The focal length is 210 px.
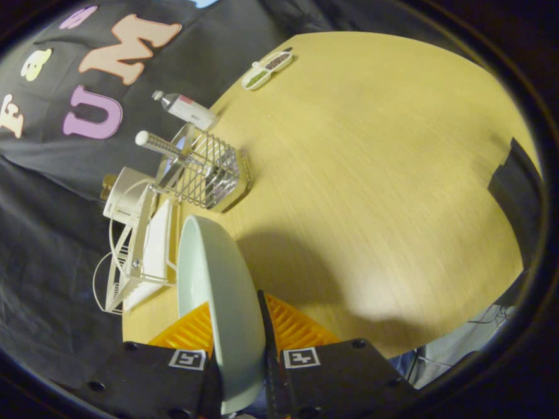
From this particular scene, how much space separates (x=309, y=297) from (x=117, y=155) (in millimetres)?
1065

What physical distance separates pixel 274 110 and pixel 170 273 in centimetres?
35.5

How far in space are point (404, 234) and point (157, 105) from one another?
0.921 m

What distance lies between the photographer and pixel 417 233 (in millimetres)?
114

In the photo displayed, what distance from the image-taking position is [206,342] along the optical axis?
0.073 m

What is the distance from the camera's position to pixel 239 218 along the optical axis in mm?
240

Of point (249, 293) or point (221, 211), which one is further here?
point (221, 211)

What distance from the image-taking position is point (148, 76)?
503 mm

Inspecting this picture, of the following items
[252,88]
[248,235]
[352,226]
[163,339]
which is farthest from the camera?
[252,88]

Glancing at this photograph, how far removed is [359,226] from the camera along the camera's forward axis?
0.144m

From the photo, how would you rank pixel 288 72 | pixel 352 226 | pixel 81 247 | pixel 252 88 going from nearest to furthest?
pixel 352 226 < pixel 288 72 < pixel 252 88 < pixel 81 247

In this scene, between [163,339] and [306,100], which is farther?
[306,100]

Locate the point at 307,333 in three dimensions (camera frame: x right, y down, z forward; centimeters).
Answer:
(1.7, 7.0, 8.6)

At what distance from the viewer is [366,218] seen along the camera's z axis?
143mm

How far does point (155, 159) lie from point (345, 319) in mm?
1044

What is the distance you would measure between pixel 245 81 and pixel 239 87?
6.4cm

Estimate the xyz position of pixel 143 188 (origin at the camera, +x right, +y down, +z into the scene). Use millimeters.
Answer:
(-420, -78, 541)

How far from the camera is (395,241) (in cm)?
12.2

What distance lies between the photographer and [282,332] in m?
0.087

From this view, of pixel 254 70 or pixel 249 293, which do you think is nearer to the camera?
pixel 249 293

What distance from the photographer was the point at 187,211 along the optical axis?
0.352 m

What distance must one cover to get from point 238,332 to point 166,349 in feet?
0.107

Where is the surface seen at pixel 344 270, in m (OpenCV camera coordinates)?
(0.048, 0.049, 0.138)
